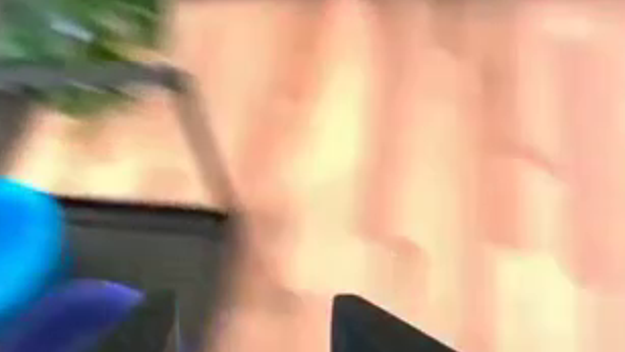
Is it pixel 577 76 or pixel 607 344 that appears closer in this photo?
pixel 607 344

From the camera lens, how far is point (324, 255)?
0.462 meters

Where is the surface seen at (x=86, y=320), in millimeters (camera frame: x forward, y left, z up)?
(407, 147, -94)

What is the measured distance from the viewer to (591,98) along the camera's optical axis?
51.8 centimetres

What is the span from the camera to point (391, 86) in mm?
551

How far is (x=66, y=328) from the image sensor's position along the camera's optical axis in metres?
0.404

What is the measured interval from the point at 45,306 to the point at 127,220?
0.386ft

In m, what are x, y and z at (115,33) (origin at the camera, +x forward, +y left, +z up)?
(0.546, 0.168, 0.121)

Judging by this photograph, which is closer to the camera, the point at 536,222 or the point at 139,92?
the point at 536,222

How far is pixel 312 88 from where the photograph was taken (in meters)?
0.560

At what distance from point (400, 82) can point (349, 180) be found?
10.4 centimetres

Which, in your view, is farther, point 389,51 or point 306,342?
point 389,51

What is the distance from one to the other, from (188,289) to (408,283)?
149 mm

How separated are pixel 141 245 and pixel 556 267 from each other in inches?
11.08

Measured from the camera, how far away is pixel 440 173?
0.492 m

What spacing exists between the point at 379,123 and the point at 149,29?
0.676 ft

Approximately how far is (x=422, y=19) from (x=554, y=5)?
0.103 meters

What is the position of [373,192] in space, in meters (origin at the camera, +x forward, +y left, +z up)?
(0.489, -0.041, -0.012)

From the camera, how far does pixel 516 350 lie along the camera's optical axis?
408 mm

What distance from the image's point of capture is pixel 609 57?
1.774 feet

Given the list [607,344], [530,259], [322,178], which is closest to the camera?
[607,344]

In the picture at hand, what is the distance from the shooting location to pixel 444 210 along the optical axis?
0.473m

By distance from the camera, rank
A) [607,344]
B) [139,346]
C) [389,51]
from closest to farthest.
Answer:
[139,346], [607,344], [389,51]
